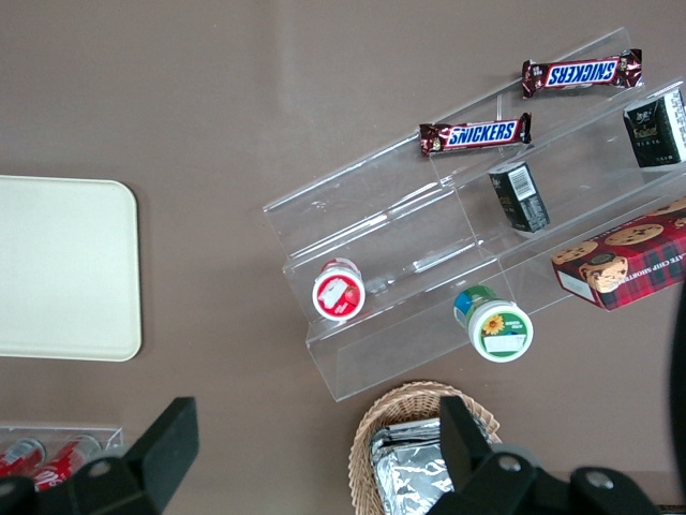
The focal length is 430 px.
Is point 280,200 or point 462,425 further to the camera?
point 280,200

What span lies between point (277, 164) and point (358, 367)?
0.277m

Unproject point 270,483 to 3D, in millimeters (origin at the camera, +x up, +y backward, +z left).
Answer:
(-338, -630, 116)

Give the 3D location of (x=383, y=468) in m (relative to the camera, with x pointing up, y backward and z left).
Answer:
(-0.261, -0.521, -0.041)

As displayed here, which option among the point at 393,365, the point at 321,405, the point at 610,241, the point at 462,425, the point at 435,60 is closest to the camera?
the point at 462,425

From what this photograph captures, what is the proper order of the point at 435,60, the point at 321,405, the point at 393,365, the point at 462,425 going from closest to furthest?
1. the point at 462,425
2. the point at 393,365
3. the point at 435,60
4. the point at 321,405

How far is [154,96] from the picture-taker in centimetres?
54.4

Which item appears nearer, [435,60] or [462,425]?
[462,425]

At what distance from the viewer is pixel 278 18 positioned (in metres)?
0.524

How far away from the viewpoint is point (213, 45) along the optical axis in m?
0.531

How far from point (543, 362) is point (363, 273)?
0.279 metres

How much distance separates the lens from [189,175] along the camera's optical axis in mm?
559

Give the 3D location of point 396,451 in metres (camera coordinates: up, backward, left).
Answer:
(-0.241, -0.523, -0.057)

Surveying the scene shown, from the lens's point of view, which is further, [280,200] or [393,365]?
[280,200]

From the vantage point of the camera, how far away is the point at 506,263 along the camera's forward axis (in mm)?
488

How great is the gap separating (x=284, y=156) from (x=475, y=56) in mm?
267

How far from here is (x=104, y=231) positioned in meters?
0.576

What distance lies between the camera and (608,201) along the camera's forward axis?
53.9cm

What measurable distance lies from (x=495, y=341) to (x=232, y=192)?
37.7 centimetres

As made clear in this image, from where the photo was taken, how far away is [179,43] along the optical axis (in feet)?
1.744

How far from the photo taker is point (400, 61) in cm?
52.9

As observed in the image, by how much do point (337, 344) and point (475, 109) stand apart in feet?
1.150

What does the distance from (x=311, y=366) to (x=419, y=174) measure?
303 millimetres
